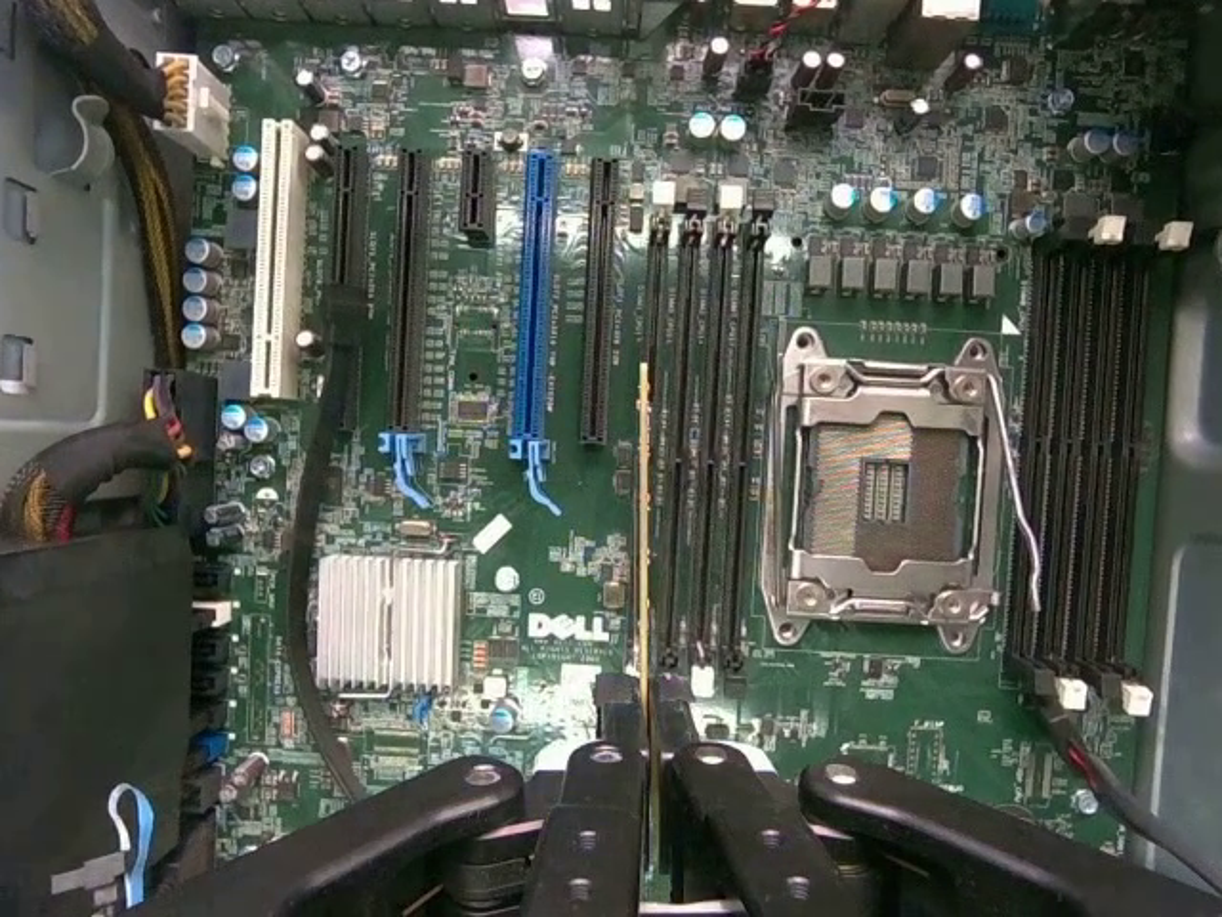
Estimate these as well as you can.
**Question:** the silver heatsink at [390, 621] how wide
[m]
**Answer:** Approximately 0.046 m.

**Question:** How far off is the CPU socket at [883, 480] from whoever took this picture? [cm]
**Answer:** Approximately 24.3 cm.

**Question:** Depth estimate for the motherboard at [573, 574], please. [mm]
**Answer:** Approximately 248 mm.

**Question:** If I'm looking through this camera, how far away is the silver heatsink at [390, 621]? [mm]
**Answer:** Approximately 242 mm.

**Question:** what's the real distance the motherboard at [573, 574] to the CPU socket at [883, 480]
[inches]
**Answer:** Approximately 4.1 in.

